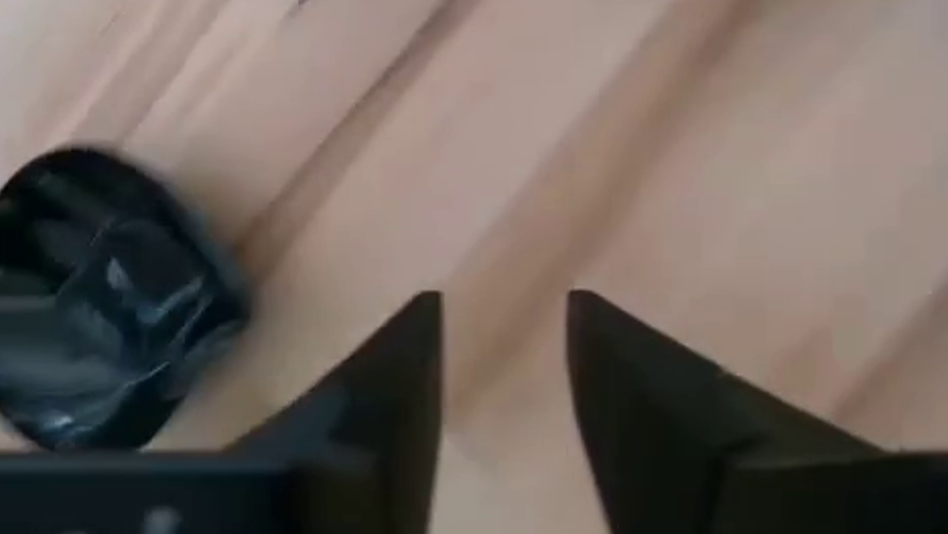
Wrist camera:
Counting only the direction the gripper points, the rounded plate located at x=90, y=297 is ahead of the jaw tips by 0.07 m.
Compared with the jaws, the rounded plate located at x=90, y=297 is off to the left.
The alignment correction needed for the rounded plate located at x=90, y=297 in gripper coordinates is 0.12 m left and 0.03 m down.
